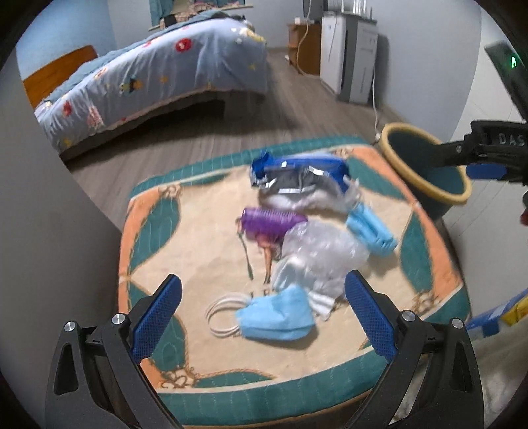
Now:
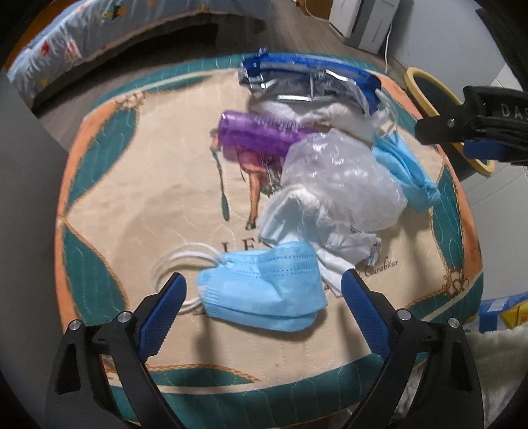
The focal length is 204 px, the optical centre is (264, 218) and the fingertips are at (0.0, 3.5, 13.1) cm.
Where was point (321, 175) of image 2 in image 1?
[304, 248]
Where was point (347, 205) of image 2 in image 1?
[322, 264]
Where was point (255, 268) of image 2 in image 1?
[270, 304]
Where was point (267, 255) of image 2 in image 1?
[276, 296]
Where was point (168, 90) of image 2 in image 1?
[199, 185]
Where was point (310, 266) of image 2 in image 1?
[301, 300]
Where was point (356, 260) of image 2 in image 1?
[335, 296]
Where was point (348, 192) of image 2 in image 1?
[321, 257]
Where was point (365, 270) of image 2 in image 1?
[343, 302]
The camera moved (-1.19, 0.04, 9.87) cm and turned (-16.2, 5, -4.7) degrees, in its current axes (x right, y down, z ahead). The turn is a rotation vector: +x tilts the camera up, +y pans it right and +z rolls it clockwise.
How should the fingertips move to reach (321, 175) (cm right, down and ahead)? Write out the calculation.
Match in image 1: (304, 248)
Lens distortion: small
With the camera's turn undone = (304, 248) rotated by (16.2, -5, 4.7) degrees = (285, 192)
Parallax in x = 285 - 321 = -36 px
Pixels from centre = 285 - 264 = 21 px
Depth = (focal length * move right - pixels from centre * move ahead) / parallax = (204 * (-1.19) - 21 * 9.87) / (-36) = (-242.76 - 207.27) / (-36) = -450.03 / (-36) = 12.5 cm
Right of the camera = (x - centre x) * depth / focal length = (321 - 264) * 12.5 / 204 = 3.5 cm
Down from the camera = (y - centre y) * depth / focal length = (175 - 218) * 12.5 / 204 = -2.6 cm
From the fingertips = (right, down, depth) - fingertips = (3.5, -2.6, 12.5) - (0.0, 3.5, 13.1) = (3.5, -6.1, -0.6) cm
Between the fingers? no
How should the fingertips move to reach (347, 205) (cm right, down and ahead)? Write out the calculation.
Match in image 1: (322, 264)
Lens distortion: small
With the camera's turn undone = (322, 264) rotated by (16.2, -5, 4.7) degrees = (300, 209)
Parallax in x = 300 - 347 = -47 px
Pixels from centre = 300 - 264 = 36 px
Depth = (focal length * move right - pixels from centre * move ahead) / parallax = (204 * (-1.19) - 36 * 9.87) / (-47) = (-242.76 - 355.32) / (-47) = -598.08 / (-47) = 12.7 cm
Right of the camera ≈ 5.5 cm
Down from the camera ≈ -0.9 cm
From the fingertips = (right, down, depth) - fingertips = (5.5, -0.9, 12.7) - (0.0, 3.5, 13.1) = (5.5, -4.4, -0.4) cm
Between the fingers? no
